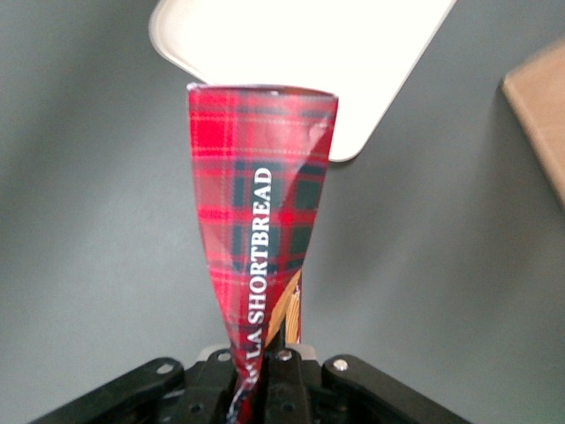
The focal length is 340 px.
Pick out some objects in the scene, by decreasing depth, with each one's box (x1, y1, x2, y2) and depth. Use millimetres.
white plastic tray: [150, 0, 456, 162]; 393 mm
brown wooden board: [502, 39, 565, 208]; 375 mm

